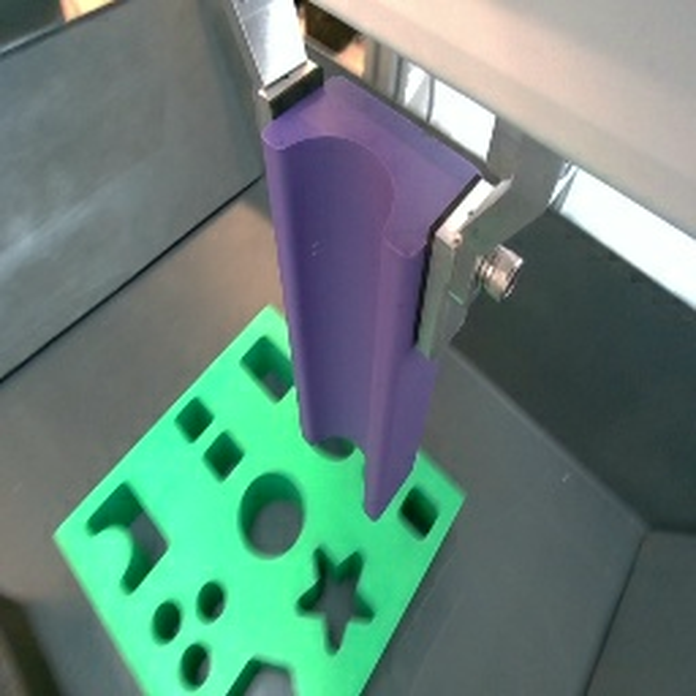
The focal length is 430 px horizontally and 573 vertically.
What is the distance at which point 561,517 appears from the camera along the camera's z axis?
392 millimetres

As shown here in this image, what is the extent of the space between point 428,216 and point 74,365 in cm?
46.2

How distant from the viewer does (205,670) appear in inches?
12.44

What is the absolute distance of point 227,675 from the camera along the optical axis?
28.7 centimetres

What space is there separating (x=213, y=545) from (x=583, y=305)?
1.083ft

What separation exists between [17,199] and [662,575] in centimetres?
66.4

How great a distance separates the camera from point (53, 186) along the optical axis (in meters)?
0.461

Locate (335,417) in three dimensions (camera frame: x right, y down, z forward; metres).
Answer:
(-0.002, 0.027, 0.222)

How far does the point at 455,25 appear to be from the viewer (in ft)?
0.254

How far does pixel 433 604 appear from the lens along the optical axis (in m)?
0.357

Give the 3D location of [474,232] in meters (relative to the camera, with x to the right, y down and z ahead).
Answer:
(0.032, -0.021, 0.102)

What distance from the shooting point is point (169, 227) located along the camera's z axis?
527 mm

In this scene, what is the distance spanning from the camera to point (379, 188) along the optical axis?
0.125 m

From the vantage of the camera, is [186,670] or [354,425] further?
[186,670]

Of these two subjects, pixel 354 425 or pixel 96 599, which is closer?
pixel 354 425

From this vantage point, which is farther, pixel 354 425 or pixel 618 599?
pixel 618 599

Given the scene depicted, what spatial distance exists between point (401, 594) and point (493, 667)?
99 millimetres

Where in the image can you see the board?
(218, 477)
